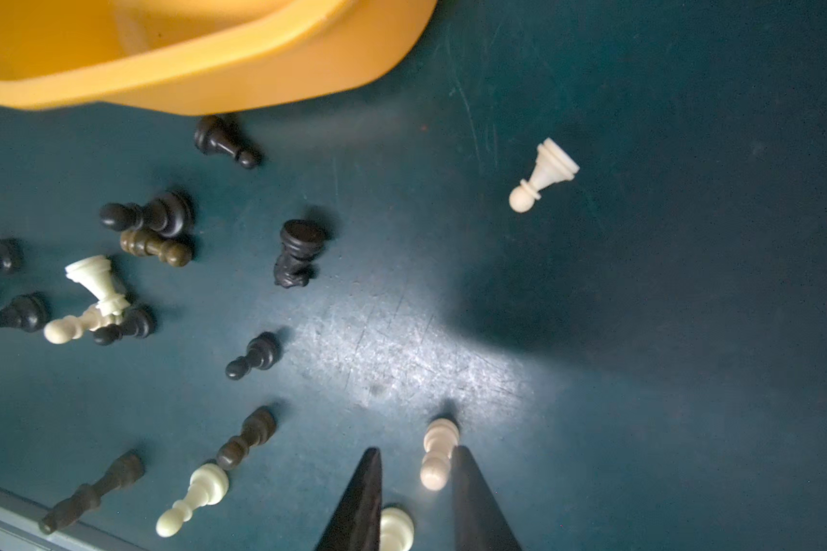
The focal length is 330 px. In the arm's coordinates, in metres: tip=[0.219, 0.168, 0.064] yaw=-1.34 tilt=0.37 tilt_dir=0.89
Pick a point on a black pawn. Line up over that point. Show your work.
Black pawn: pixel (263, 351)
Going straight down, the gripper lands at: (435, 380)
Error right in the picture ≈ -0.085 m
Error up in the picture ≈ 0.008 m
Picture right, in the arm's axes = (cos(yaw), sin(yaw)) = (cos(-1.34), sin(-1.34)) = (0.229, -0.973)
Picture up, in the arm's axes = (-sin(yaw), cos(yaw)) = (0.973, 0.229)
Move = error right · picture right + error up · picture up = -0.085 · (0.229, -0.973) + 0.008 · (0.973, 0.229) = (-0.012, 0.085) m
Target = tip + move = (0.219, 0.168) + (-0.012, 0.085) = (0.207, 0.253) m
Length of the move = √((-0.012)² + 0.085²) = 0.086 m
Lined up before moving (within 0.02 m)? 0.086 ≥ 0.02, so no
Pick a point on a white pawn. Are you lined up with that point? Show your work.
White pawn: pixel (556, 167)
Going straight down, the gripper lands at: (435, 380)
Error right in the picture ≈ 0.041 m
Error up in the picture ≈ 0.085 m
Picture right, in the arm's axes = (cos(yaw), sin(yaw)) = (cos(-1.34), sin(-1.34)) = (0.229, -0.973)
Picture up, in the arm's axes = (-sin(yaw), cos(yaw)) = (0.973, 0.229)
Move = error right · picture right + error up · picture up = 0.041 · (0.229, -0.973) + 0.085 · (0.973, 0.229) = (0.092, -0.020) m
Target = tip + move = (0.219, 0.168) + (0.092, -0.020) = (0.311, 0.148) m
Length of the move = √(0.092² + (-0.020)²) = 0.094 m
Lined up (within 0.02 m)? 0.094 ≥ 0.02, so no
